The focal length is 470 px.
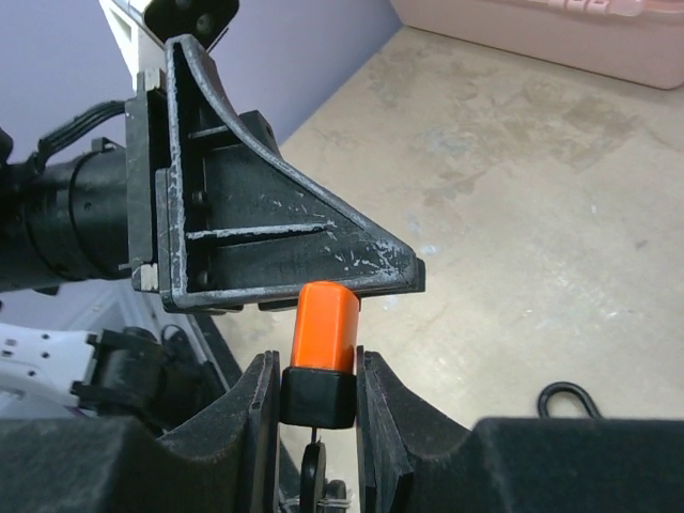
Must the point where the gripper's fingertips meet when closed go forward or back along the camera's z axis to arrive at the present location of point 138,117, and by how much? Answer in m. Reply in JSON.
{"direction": "forward", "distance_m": 0.025}

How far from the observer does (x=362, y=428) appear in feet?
0.37

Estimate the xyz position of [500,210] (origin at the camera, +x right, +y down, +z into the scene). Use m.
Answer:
(0.163, -0.048, 0.484)

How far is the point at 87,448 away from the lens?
0.106 ft

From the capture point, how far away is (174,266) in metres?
0.16

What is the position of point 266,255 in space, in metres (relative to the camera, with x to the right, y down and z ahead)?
(-0.027, 0.000, 0.167)

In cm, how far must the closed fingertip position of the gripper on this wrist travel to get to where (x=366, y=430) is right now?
4.5

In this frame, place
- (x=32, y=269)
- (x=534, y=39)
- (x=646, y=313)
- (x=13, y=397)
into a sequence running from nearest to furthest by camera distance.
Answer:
(x=32, y=269) → (x=646, y=313) → (x=534, y=39) → (x=13, y=397)

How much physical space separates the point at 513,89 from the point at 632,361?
337 millimetres

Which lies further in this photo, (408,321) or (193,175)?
(408,321)

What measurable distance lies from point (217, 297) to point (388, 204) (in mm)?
418

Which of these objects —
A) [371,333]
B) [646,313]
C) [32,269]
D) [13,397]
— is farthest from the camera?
[13,397]

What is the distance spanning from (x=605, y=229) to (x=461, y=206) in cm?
14.0

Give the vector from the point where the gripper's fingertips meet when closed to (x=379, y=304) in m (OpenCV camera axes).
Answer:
(0.047, 0.023, 0.349)

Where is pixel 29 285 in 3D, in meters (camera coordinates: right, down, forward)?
(-0.144, 0.014, 0.208)

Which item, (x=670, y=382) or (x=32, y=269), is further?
(x=670, y=382)

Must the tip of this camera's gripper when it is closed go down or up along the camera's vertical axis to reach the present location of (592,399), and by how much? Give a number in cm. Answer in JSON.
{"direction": "down", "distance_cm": 8.4}

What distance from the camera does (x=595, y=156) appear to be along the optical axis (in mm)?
465

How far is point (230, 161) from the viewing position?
174 mm

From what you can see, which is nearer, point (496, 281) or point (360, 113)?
point (496, 281)

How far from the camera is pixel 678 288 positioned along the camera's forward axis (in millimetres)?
377

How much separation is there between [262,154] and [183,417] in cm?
42.0

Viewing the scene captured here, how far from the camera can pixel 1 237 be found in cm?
19.2

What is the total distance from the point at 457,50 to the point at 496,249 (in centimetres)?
31.6

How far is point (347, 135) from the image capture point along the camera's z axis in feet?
2.13

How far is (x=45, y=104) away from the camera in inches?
21.47

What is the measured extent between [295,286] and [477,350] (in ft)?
1.02
